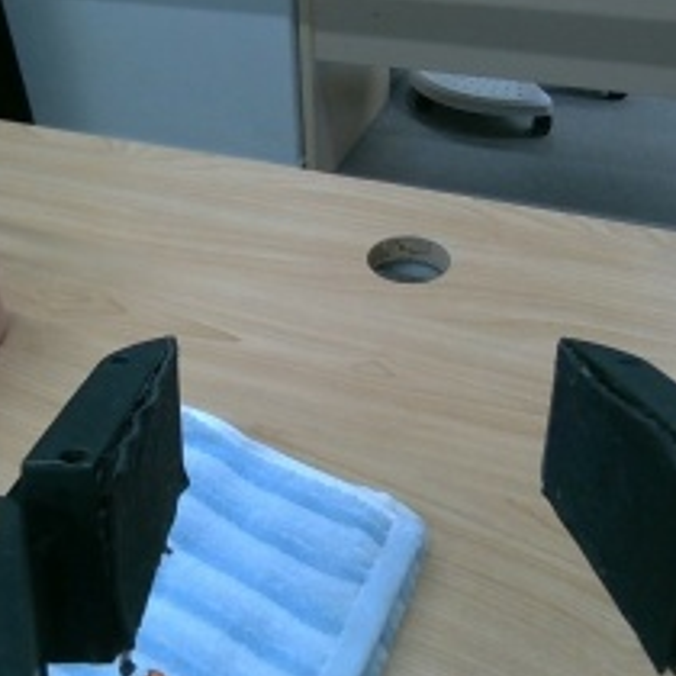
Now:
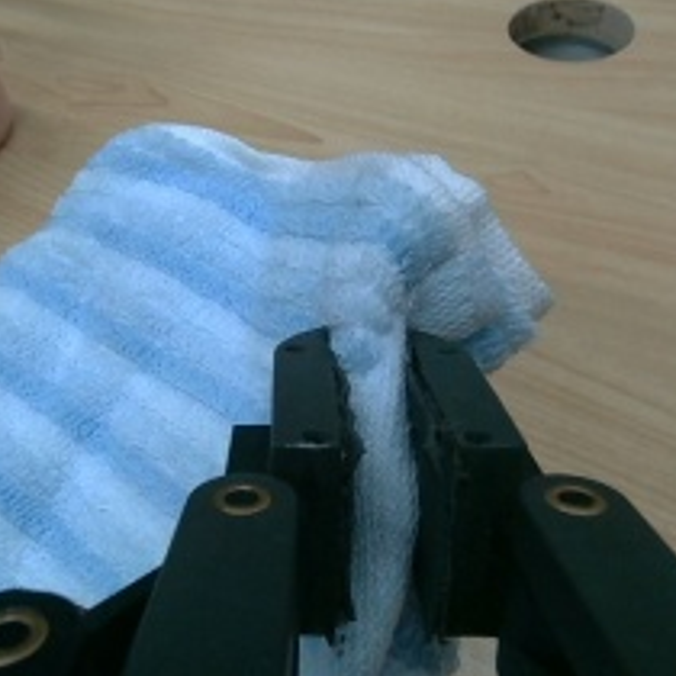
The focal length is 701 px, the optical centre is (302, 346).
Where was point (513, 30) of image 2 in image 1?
[371, 258]
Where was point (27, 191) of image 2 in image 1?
[21, 378]
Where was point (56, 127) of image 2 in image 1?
[40, 328]
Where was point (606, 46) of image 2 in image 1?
[432, 272]
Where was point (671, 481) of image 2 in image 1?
[467, 559]
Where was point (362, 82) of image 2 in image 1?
[267, 296]
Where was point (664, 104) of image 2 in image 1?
[468, 313]
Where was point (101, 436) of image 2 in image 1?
hidden
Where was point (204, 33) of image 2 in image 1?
[150, 258]
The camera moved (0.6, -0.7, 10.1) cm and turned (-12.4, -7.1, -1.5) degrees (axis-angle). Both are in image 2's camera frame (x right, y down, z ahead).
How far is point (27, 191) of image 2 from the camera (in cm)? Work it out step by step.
In image 1: (21, 378)
Lens distortion: small
Corrected for the turn = (21, 378) rotated by (12.4, 7.1, 1.5) degrees = (116, 221)
Parallax in x = 116 - 27 = 89 px
Pixels from centre = 116 - 302 = -186 px
Depth = (focal length * move right - pixels from centre * move ahead) / parallax = (701 * 0.6 - (-186) * 10.1) / 89 = (420.6 - (-1878.6)) / 89 = 2299.2 / 89 = 25.8 cm
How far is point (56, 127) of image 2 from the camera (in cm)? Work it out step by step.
In image 1: (40, 328)
Lens distortion: small
Corrected for the turn = (40, 328) rotated by (12.4, 7.1, 1.5) degrees = (132, 171)
Parallax in x = 132 - 56 = 76 px
Pixels from centre = 132 - 302 = -170 px
Depth = (focal length * move right - pixels from centre * move ahead) / parallax = (701 * 0.6 - (-170) * 10.1) / 76 = (420.6 - (-1717)) / 76 = 2137.6 / 76 = 28.1 cm
